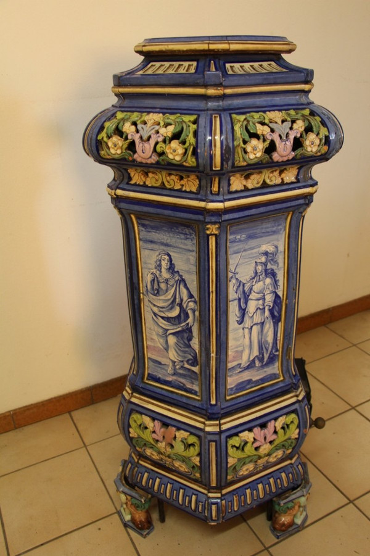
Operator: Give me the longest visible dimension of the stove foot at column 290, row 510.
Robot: 19 centimetres
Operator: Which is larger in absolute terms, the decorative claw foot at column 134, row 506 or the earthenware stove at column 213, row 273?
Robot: the earthenware stove
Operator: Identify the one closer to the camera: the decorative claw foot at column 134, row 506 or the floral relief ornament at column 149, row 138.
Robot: the floral relief ornament
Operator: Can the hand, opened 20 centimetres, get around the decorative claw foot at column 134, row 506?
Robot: yes
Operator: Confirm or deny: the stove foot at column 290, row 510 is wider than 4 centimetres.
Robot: yes
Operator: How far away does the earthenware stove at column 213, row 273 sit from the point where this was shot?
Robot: 158 centimetres
